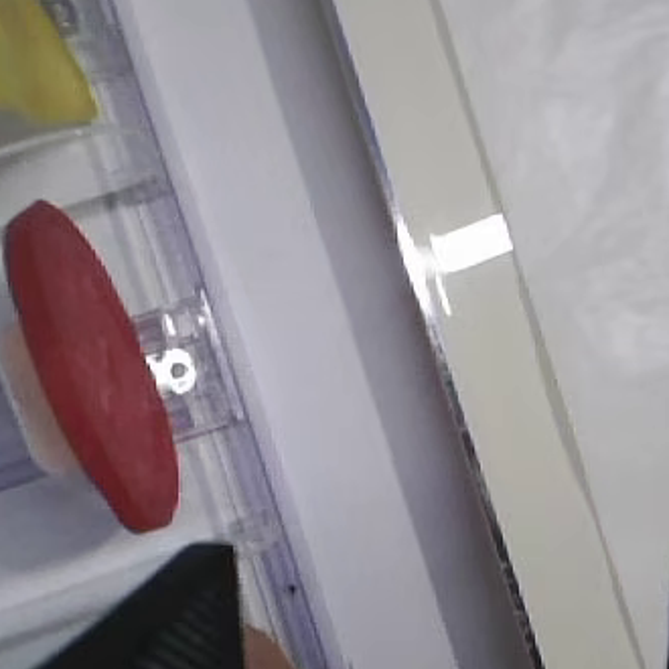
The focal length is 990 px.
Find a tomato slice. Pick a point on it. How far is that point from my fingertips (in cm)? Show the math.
Where the fingertips would meet: pixel (459, 610), depth ≈ 12.1 cm
Tomato slice: pixel (86, 351), depth ≈ 22.6 cm
Ahead = object depth - fingertip depth = 22.6 - 12.1 = 10.5 cm
Right of the fingertips ≈ -8.4 cm
Down from the fingertips ≈ -3.5 cm
Total distance = √(ahead² + right² + down²) = √(10.5² + (-8.4)² + (-3.5)²) = 13.9 cm
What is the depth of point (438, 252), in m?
0.295
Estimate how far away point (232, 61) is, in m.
0.294
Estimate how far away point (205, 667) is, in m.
0.104
